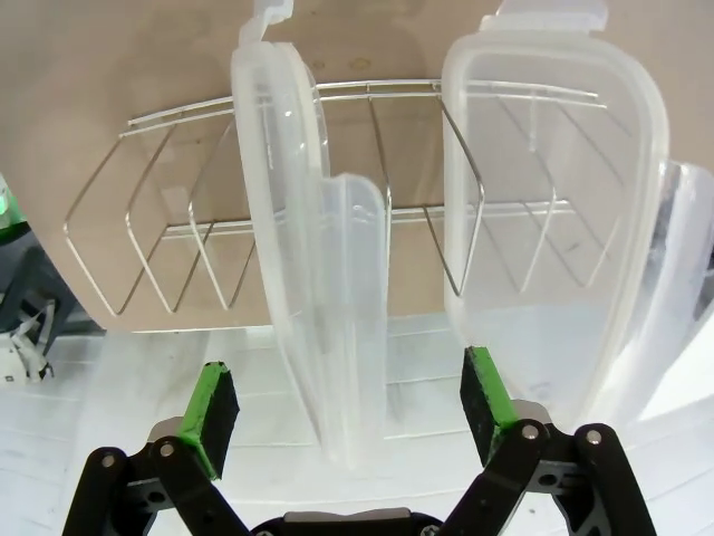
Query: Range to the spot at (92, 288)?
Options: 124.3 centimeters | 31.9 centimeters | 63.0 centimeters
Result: 31.9 centimeters
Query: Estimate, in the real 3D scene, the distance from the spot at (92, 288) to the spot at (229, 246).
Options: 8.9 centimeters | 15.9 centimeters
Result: 15.9 centimeters
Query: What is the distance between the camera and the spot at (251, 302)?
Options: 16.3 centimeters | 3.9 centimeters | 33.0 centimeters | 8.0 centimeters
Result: 33.0 centimeters
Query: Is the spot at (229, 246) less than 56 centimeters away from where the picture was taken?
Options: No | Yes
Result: Yes
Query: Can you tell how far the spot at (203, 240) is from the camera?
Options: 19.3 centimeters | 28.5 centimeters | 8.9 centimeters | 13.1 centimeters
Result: 28.5 centimeters
